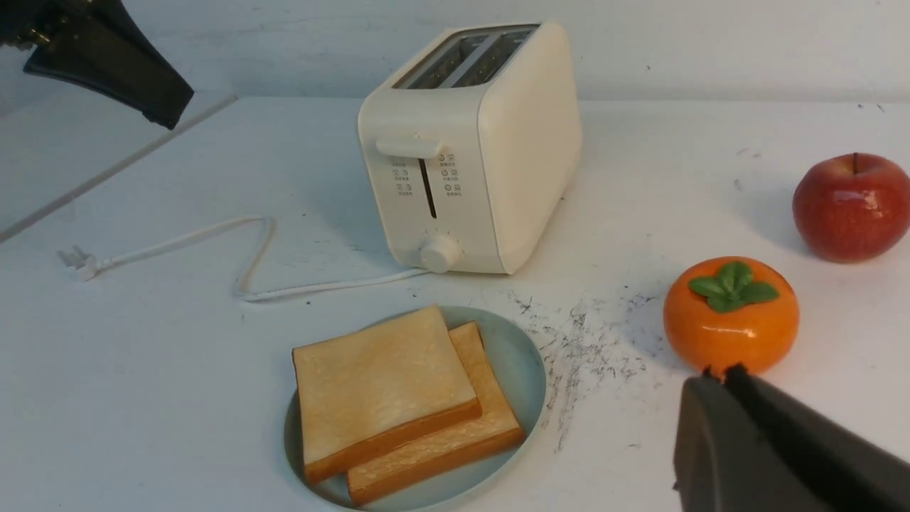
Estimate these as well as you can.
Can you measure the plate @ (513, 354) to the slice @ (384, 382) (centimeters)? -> 10.2 cm.
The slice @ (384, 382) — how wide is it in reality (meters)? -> 0.114 m.
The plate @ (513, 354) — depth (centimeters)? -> 48.7 cm.
